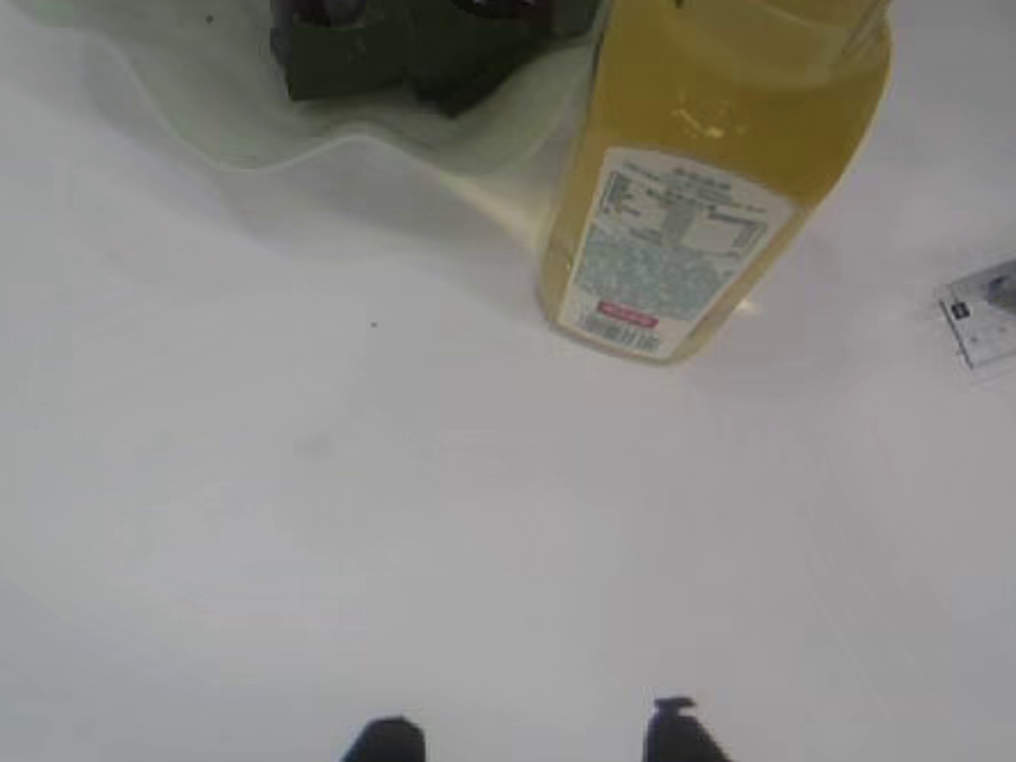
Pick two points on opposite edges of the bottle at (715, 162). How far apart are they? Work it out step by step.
Physical span ≈ 5.3 cm
Opposite edges: (586, 126), (827, 193)
Span in the image = √((827 − 586)² + (193 − 126)²) = 250 px
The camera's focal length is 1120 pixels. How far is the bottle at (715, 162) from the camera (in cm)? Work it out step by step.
Distance from the camera = focal length × physical span ÷ span in the image = 1120 × 5.3 ÷ 250 = 23.7 cm
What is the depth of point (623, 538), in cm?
34.8
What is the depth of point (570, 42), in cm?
33.2
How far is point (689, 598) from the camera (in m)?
0.347
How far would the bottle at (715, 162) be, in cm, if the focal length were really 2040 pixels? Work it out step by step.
Distance from the camera = focal length × physical span ÷ span in the image = 2040 × 5.3 ÷ 250 = 43.2 cm
